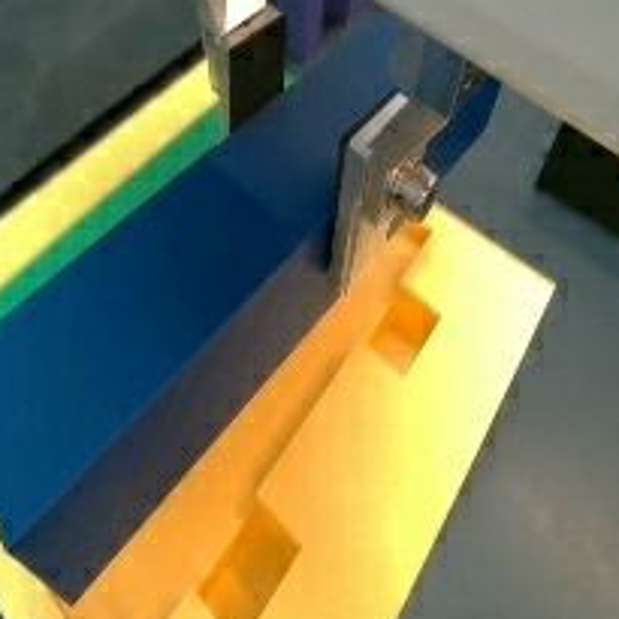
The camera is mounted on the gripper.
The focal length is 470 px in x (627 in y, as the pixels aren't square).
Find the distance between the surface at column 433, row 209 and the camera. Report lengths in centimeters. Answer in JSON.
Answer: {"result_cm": 25.4}
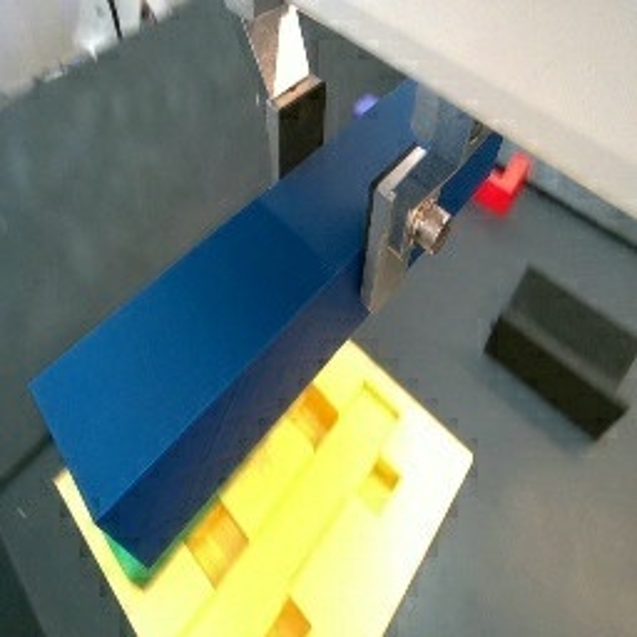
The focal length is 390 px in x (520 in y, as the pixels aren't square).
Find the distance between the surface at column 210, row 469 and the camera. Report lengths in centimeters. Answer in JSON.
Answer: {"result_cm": 11.9}
